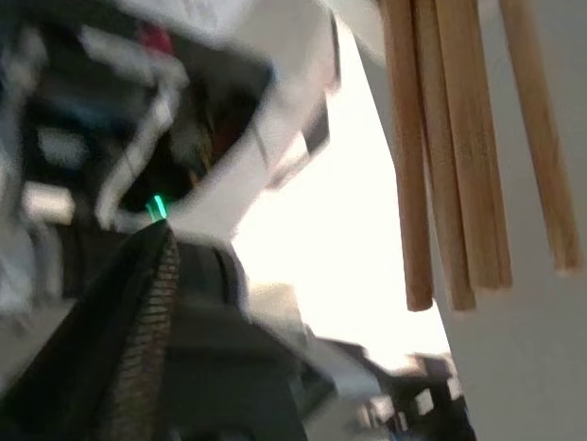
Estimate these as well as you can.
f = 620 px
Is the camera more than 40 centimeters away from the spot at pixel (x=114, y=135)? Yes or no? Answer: yes
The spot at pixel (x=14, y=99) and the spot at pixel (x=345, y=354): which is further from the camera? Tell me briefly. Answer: Probably the spot at pixel (x=14, y=99).
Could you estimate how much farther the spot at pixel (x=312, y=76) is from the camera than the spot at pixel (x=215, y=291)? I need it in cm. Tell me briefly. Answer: It's 15.5 centimeters deeper.
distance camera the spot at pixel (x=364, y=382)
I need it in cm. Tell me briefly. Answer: Around 52.1 centimeters.
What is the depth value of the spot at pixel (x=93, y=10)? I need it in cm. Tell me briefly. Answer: That's 56.2 centimeters.
